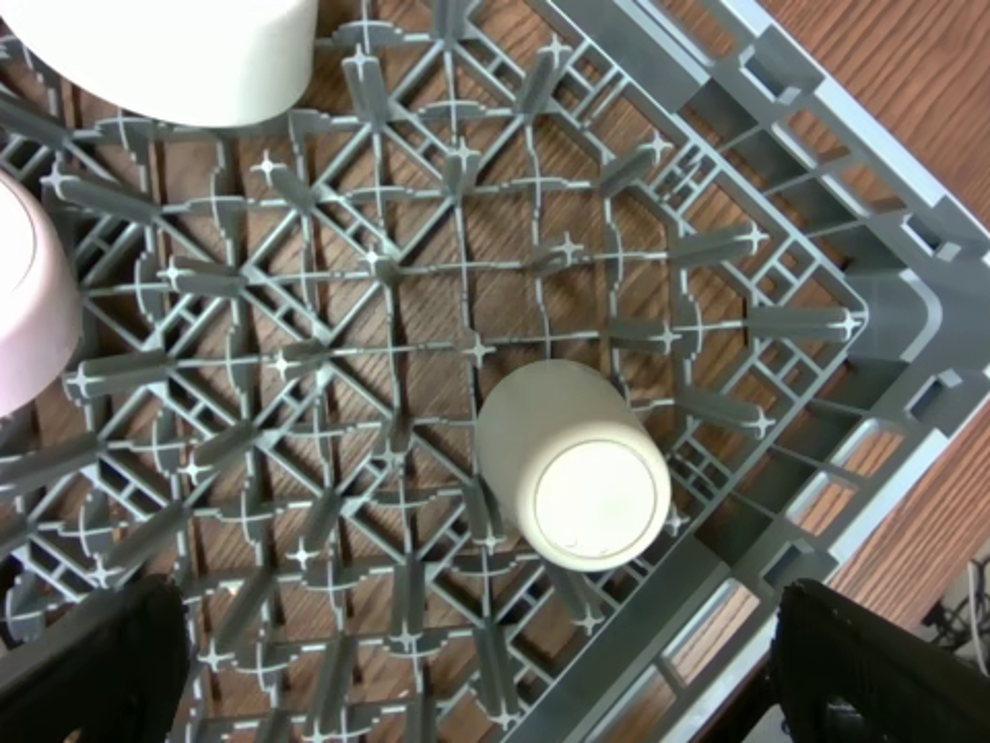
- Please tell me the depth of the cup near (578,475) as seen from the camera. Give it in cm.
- 24.2 centimeters
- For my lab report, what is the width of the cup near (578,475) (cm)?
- 6.1 centimeters
